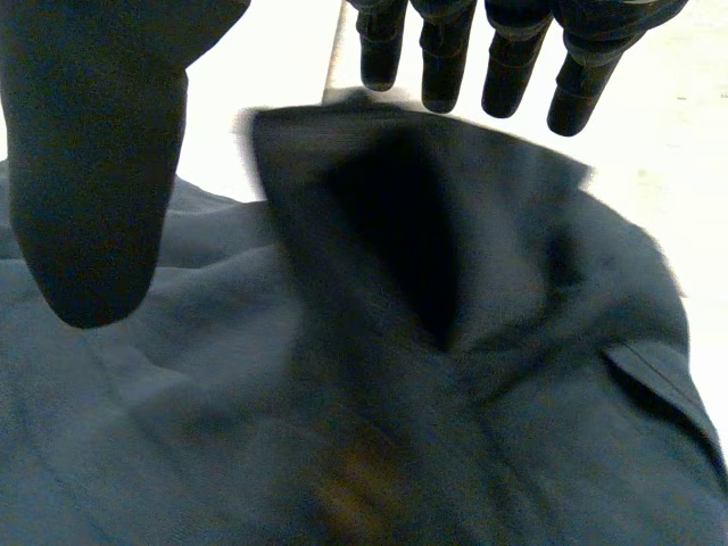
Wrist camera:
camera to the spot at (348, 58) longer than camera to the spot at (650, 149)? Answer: Yes
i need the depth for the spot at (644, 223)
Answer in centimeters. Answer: 52.6 centimetres
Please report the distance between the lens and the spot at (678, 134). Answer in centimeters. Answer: 49.5 centimetres
